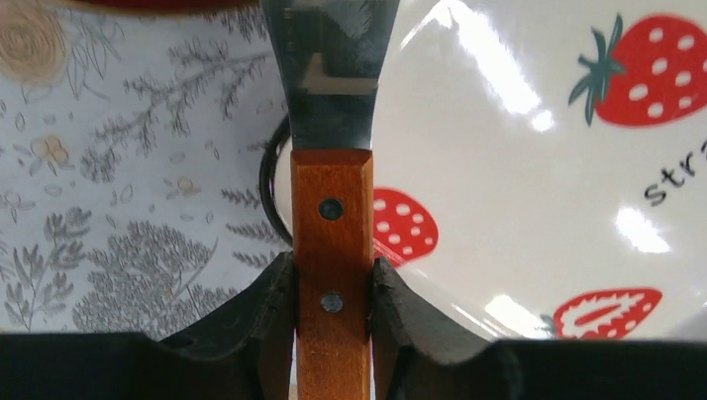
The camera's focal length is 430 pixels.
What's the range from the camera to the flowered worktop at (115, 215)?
219 mm
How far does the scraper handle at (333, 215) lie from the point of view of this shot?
120 mm
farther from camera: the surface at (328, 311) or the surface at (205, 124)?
the surface at (205, 124)
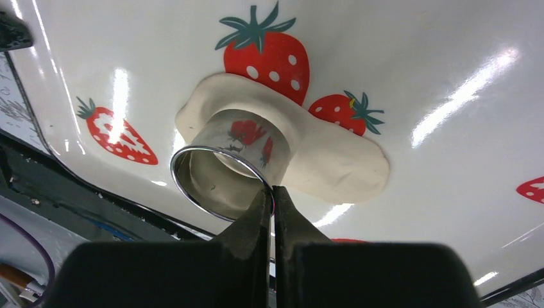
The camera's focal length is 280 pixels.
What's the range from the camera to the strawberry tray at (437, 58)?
118 mm
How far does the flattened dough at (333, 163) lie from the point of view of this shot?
166 mm
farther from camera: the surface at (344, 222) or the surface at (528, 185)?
the surface at (344, 222)
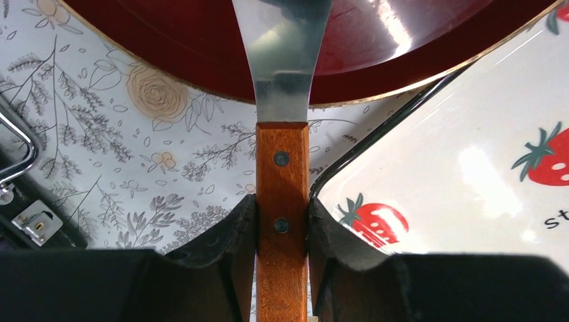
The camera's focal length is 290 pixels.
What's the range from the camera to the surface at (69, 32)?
168 mm
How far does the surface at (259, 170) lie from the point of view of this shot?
123 mm
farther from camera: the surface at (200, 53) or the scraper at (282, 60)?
the surface at (200, 53)
